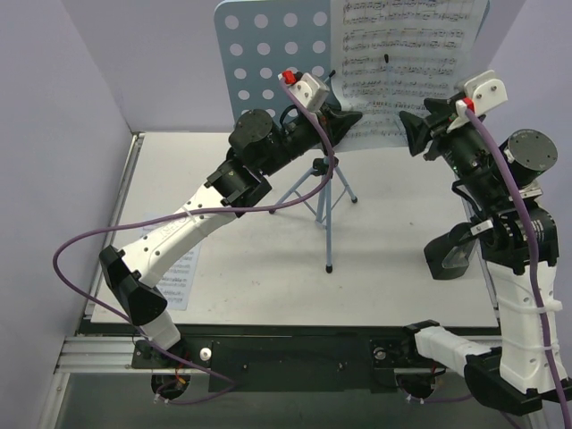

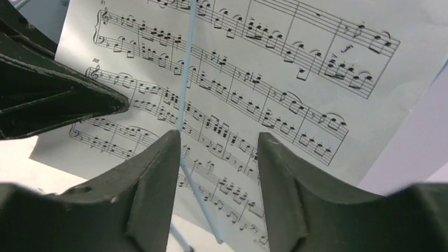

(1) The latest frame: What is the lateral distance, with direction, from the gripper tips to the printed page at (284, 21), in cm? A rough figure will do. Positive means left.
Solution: -3
